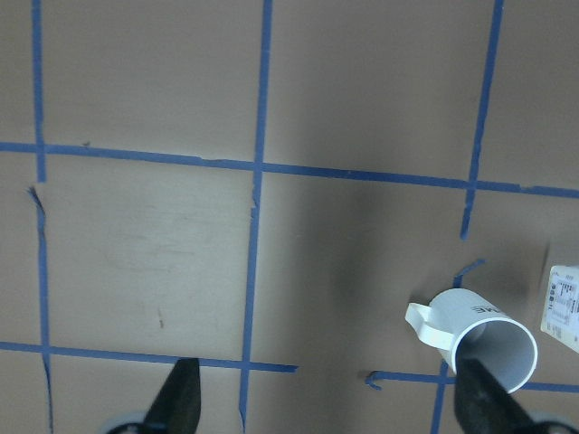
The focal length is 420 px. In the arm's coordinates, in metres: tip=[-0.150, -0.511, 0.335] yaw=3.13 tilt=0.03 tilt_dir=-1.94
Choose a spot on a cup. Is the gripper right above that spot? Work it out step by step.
Cup: pixel (461, 325)
Spot straight below the gripper: (301, 242)
Gap right in the picture ≈ 0.166 m
Gap up in the picture ≈ -0.081 m
Picture right, in the arm's axes = (cos(yaw), sin(yaw)) = (cos(3.13), sin(3.13)) = (-1.000, 0.012)
Picture up, in the arm's axes = (-sin(yaw), cos(yaw)) = (-0.012, -1.000)
Move = gap right × picture right + gap up × picture up = 0.166 × (-1.000, 0.012) + (-0.081) × (-0.012, -1.000) = (-0.165, 0.083) m
Target = tip + move = (-0.150, -0.511) + (-0.165, 0.083) = (-0.315, -0.428) m
Distance to move = √((-0.165)² + 0.083²) = 0.185 m
Lined up (within 0.02 m)? 0.185 ≥ 0.02, so no
